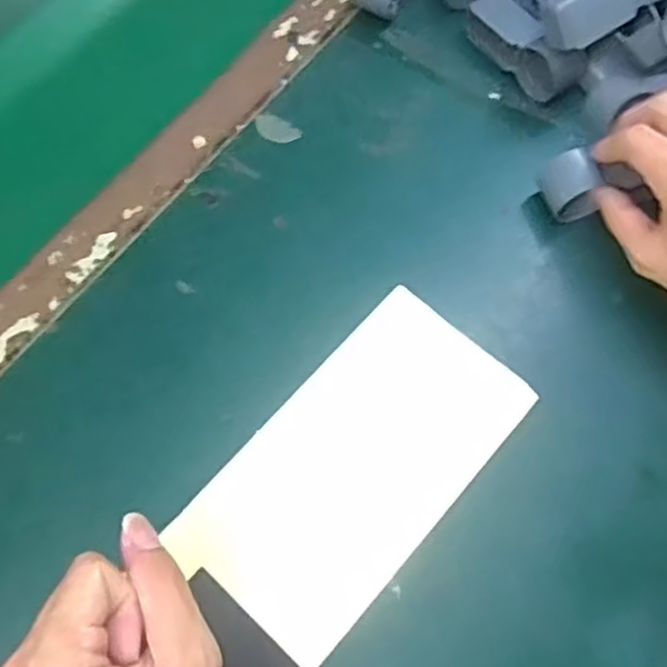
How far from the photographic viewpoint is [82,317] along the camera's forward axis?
0.467 metres

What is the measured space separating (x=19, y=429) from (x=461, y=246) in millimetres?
295

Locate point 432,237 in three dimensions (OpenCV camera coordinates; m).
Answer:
(0.065, -0.064, 0.501)

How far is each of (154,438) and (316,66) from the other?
0.946 ft

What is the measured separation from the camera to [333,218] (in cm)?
50.7

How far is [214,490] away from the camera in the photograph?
429 millimetres

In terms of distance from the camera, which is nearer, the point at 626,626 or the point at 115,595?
the point at 115,595

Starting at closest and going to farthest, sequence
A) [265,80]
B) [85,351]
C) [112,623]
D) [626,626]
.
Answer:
[112,623]
[626,626]
[85,351]
[265,80]

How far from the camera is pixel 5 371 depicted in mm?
456

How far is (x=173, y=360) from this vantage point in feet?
1.519

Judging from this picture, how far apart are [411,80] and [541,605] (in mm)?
356

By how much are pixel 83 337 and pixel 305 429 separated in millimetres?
147

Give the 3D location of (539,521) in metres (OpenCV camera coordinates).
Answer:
(0.112, 0.102, 0.418)

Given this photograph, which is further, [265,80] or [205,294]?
[265,80]

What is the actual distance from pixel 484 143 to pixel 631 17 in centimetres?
12.0

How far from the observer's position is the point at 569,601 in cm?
40.4

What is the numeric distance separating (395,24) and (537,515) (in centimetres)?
36.3

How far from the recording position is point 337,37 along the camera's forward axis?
0.553 meters

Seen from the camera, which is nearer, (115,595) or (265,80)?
(115,595)

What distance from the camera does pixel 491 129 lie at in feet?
1.718

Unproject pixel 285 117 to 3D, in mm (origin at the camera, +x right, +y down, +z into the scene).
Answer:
(-34, -152, 525)

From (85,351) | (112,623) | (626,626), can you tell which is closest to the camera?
(112,623)

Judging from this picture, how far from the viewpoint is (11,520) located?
0.427 m
